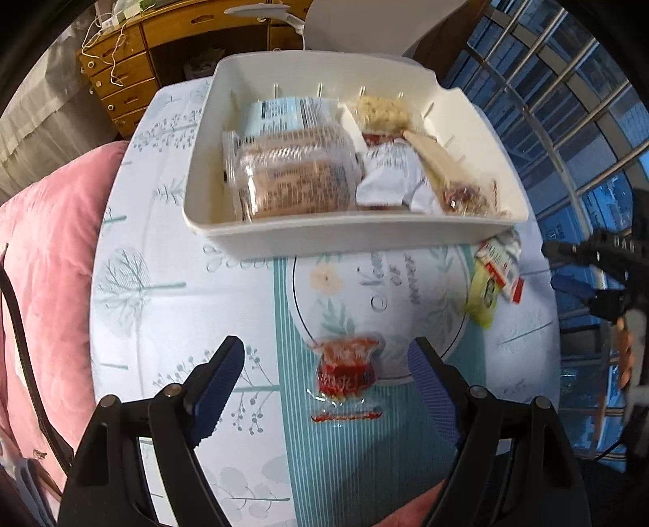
How far from pixel (416, 433) is pixel (111, 267)? I need it in cm. Answer: Approx. 36.8 centimetres
Next, the distance between pixel (306, 231) and pixel (304, 222). I need it in cm. Answer: Approx. 1.6 centimetres
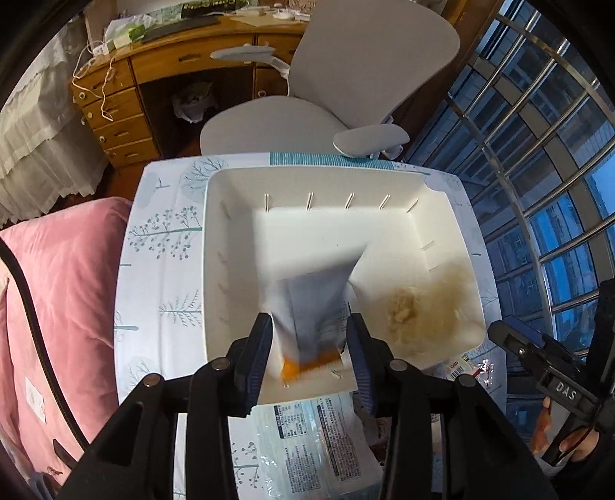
How far from pixel (234, 162) is pixel (200, 186)? I need it in cm. Answer: Approx. 7.0 centimetres
Next, the distance between pixel (227, 92) and pixel (406, 449). I need it in cm. Answer: Approx. 154.0 centimetres
